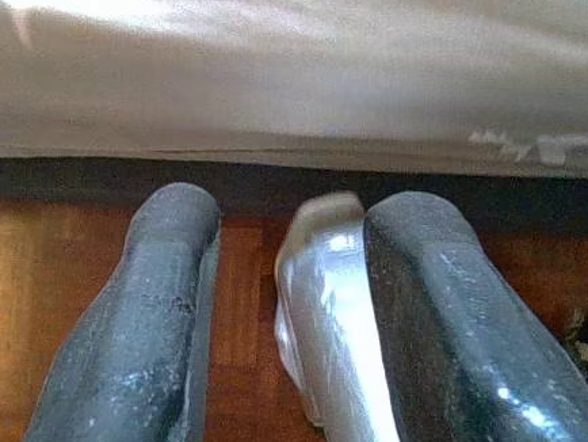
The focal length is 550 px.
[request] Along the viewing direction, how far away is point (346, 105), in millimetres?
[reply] 243
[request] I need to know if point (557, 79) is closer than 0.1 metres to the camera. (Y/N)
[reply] N
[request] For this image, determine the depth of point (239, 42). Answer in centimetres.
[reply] 20.5
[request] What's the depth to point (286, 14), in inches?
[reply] 7.7
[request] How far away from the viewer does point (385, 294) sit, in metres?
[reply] 0.091
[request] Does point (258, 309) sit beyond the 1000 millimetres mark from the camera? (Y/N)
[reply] N
